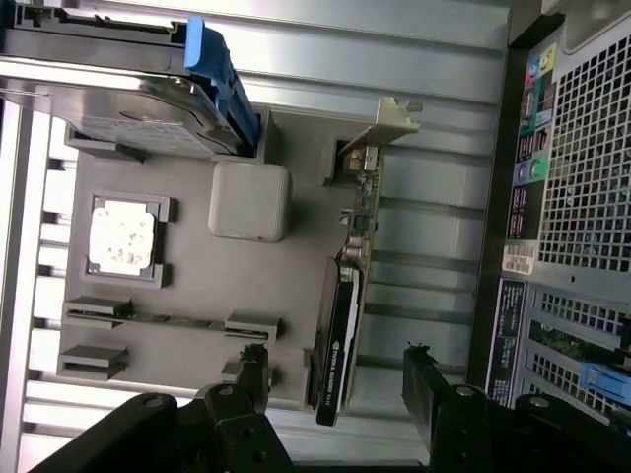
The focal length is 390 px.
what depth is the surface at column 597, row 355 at 0.185 meters
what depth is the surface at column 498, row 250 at 0.273 meters
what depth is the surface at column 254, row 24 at 0.286 meters
